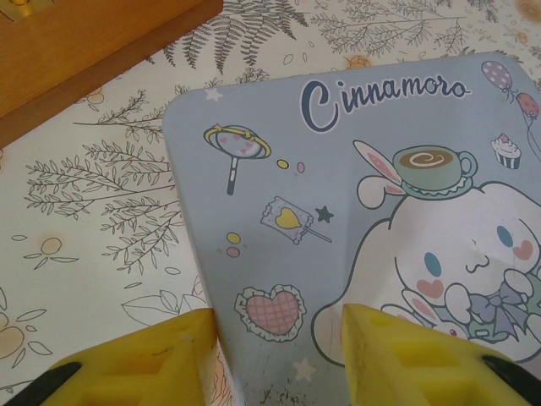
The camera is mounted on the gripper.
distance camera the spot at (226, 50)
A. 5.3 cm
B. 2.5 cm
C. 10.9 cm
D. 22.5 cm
D. 22.5 cm
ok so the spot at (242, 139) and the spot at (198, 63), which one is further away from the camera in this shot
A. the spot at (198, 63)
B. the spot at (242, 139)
A. the spot at (198, 63)
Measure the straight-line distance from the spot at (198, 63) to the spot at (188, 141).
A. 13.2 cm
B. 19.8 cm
A. 13.2 cm
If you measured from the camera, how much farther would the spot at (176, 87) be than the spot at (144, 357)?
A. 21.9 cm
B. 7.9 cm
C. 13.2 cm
C. 13.2 cm
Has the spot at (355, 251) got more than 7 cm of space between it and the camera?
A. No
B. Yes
B. Yes
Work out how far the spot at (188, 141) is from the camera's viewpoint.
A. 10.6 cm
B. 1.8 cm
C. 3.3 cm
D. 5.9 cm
A. 10.6 cm
